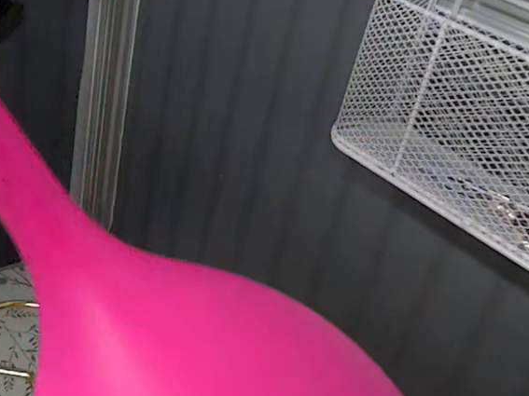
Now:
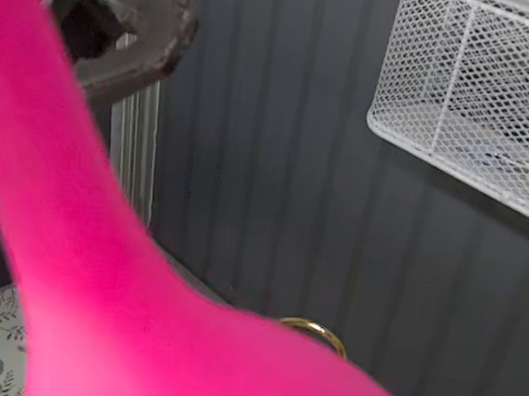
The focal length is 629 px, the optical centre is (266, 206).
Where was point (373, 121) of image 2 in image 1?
[337, 136]
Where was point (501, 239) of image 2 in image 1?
[463, 267]
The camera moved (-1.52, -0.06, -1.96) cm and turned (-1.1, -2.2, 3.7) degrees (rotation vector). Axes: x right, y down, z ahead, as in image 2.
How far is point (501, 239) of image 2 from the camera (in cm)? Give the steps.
Match in image 1: (463, 267)
Lens distortion: small
With the camera's turn undone = (463, 267) rotated by (1.1, 2.2, -3.7) degrees = (493, 242)
Disparity in x = 493 - 501 = -8 px, too small to triangulate
Depth: about 55.8 cm
